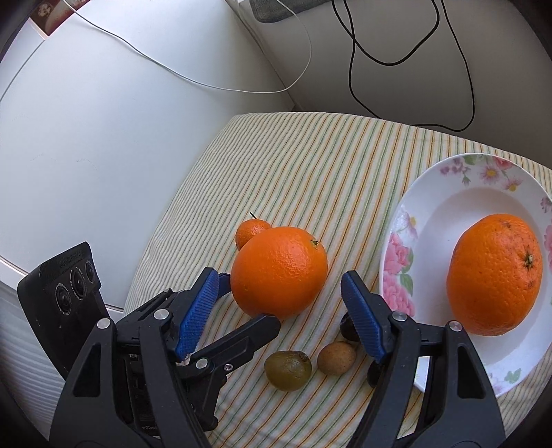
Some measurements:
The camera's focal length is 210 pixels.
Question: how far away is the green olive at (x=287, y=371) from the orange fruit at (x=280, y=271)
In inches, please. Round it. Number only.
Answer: 3

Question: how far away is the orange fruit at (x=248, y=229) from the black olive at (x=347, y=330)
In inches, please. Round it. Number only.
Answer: 4

